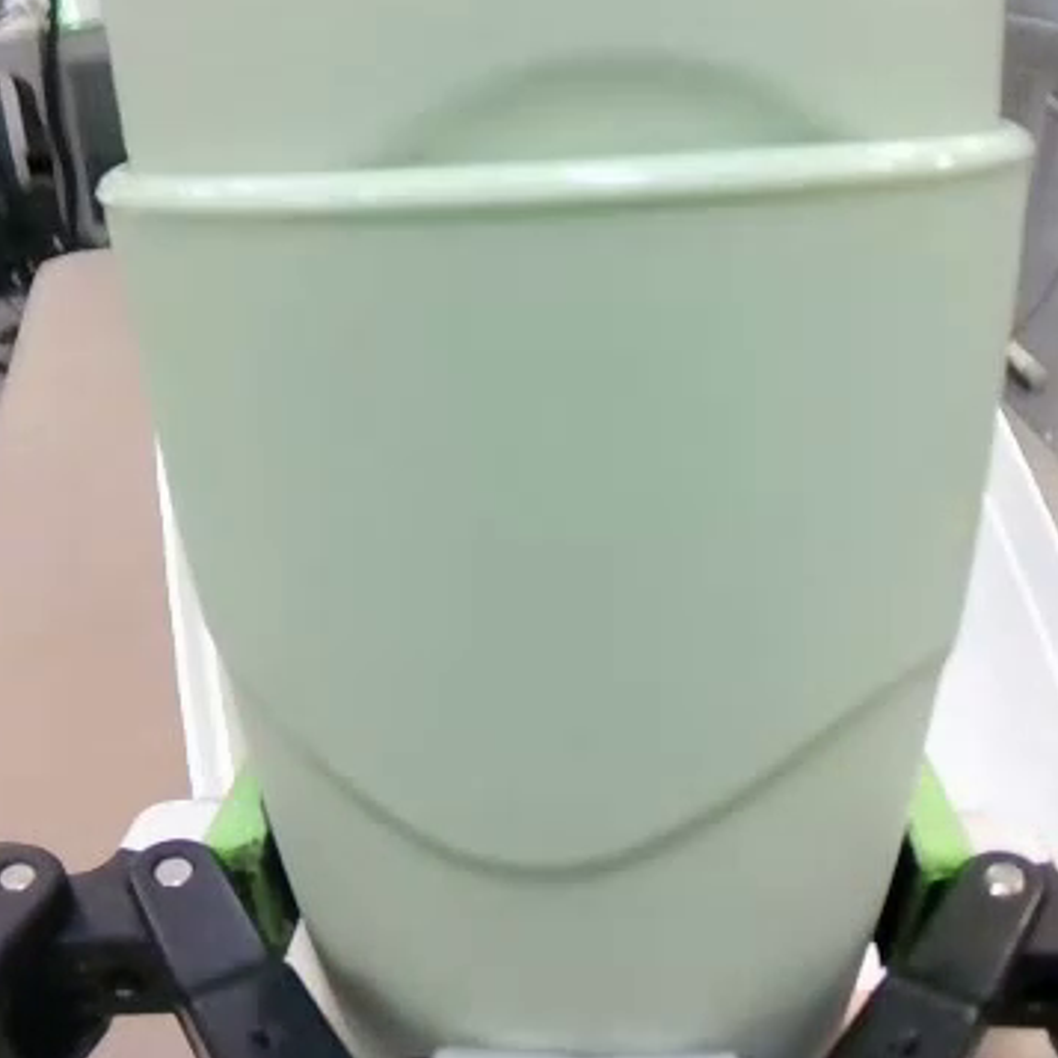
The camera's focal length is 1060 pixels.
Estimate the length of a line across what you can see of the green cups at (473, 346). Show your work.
Real span ≈ 5.8 cm
Edge pixels: (145, 366), (1006, 316)
Span in pixels = √((1006 − 145)² + (366 − 316)²) = 862 px
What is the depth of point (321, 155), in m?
0.06
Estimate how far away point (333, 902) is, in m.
0.08
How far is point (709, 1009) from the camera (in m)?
0.08
